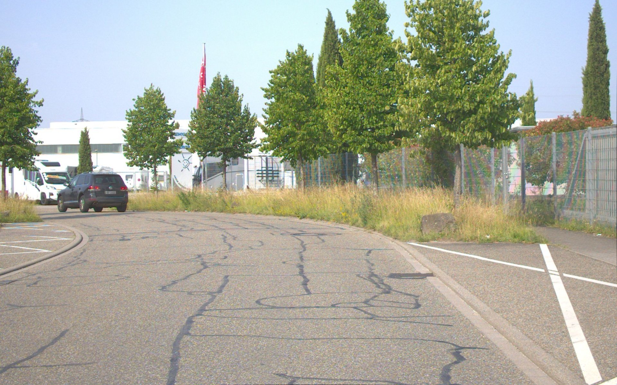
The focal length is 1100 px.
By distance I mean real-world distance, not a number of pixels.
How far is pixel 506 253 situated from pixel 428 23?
637 centimetres

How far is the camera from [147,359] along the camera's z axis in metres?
8.88

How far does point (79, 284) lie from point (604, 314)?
7.26m

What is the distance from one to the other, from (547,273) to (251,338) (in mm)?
6211

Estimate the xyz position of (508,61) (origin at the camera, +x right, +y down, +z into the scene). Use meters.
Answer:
(4.15, -2.59, 22.61)

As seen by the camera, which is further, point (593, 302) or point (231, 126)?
point (231, 126)

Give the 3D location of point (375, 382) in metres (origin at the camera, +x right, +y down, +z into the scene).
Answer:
(0.50, 1.40, 7.96)

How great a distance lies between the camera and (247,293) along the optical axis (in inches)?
527

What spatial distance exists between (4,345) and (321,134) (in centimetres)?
2813

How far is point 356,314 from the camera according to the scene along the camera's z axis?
11.6 metres

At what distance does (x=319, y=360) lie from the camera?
28.9ft

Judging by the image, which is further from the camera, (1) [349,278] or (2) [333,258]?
(2) [333,258]

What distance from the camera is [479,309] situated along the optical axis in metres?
12.0

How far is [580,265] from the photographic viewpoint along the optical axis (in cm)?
1569

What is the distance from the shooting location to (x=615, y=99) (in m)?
42.8

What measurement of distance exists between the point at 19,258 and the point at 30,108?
1851 centimetres

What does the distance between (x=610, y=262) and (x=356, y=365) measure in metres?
8.30

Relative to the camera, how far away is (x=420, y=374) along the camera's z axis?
27.1ft

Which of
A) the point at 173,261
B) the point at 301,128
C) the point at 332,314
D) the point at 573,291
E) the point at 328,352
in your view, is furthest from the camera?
the point at 301,128

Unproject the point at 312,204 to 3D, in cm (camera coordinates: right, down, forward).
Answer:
(18, 50, 3509)

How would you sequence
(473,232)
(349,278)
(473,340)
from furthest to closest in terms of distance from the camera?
(473,232), (349,278), (473,340)

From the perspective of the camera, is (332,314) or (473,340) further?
(332,314)

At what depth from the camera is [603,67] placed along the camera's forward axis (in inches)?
1690
